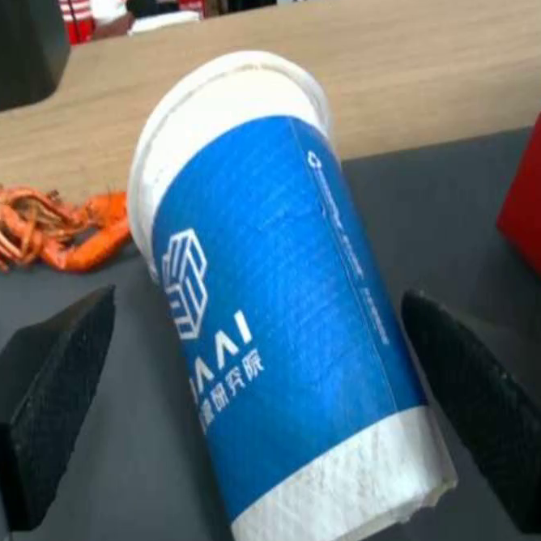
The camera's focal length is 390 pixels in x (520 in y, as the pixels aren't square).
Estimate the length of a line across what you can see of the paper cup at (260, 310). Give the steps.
Real span ≈ 6.5 cm
Opposite edges: (180, 338), (378, 270)
Span in the image = √((378 − 180)² + (338 − 270)²) = 209 px
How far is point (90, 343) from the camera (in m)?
0.115
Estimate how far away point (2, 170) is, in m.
0.311
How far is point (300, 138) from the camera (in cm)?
13.0
